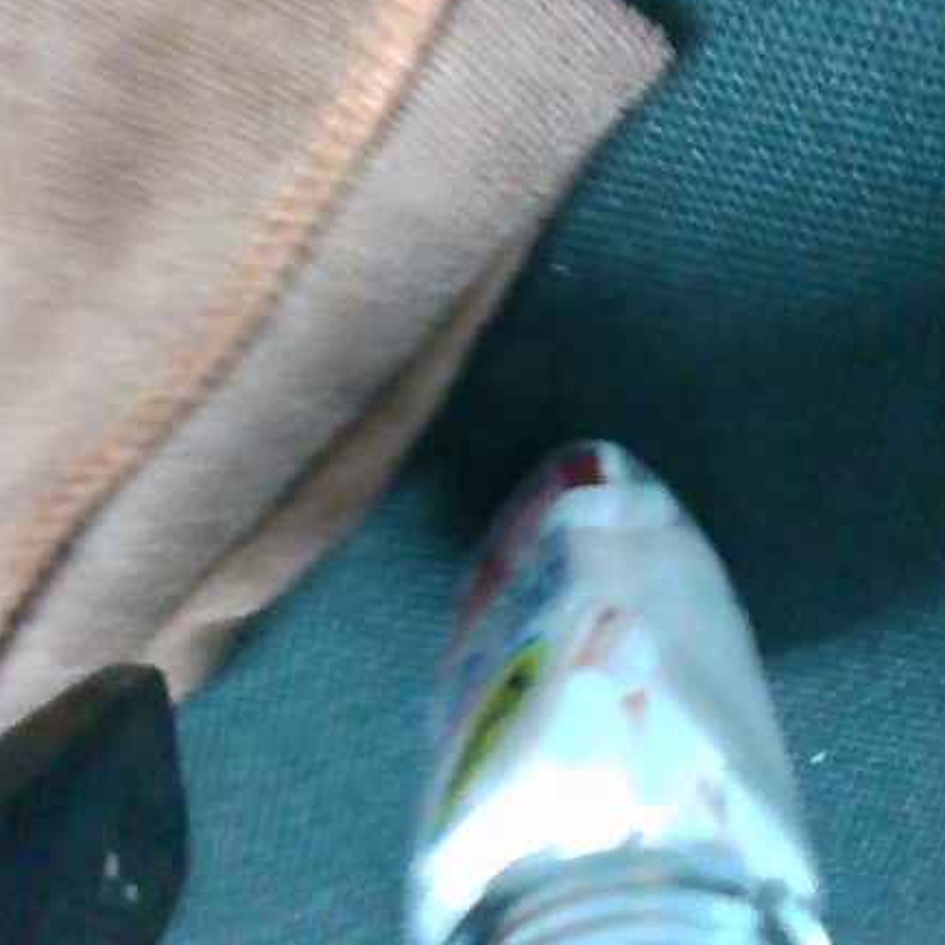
| in-plane offset from the gripper's centerline to the jar at x=603, y=727 | 0.008 m to the left and 0.007 m up |
| left-right and up-down from the tool axis to the towel at x=166, y=225 | 0.050 m to the left and 0.044 m up |
| the towel at x=166, y=225 forward distance from tips along the gripper's pointing direction | 0.024 m |
